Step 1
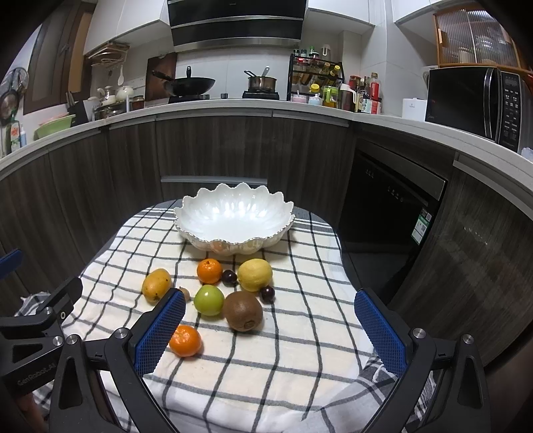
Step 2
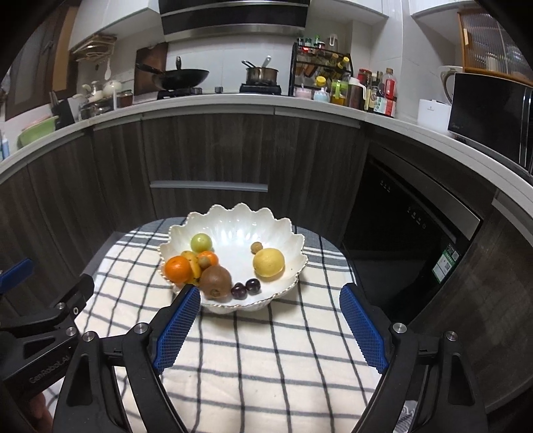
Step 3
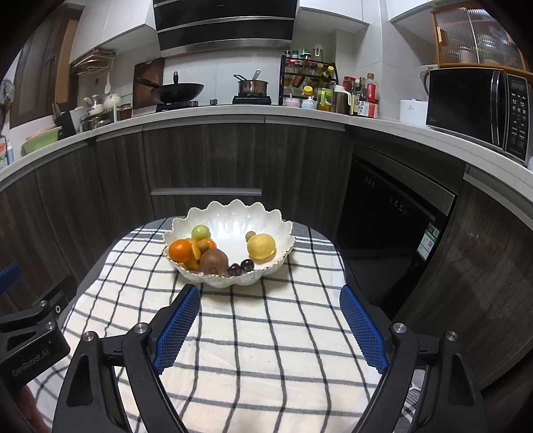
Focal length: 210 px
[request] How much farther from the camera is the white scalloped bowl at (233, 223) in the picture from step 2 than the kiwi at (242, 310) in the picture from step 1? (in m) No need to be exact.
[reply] 0.23 m
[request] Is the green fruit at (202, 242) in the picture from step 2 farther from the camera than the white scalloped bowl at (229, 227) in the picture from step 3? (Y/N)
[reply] N
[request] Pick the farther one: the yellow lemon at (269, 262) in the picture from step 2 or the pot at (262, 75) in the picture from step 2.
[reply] the pot
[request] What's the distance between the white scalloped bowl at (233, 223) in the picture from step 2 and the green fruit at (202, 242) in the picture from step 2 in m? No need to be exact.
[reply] 0.10 m
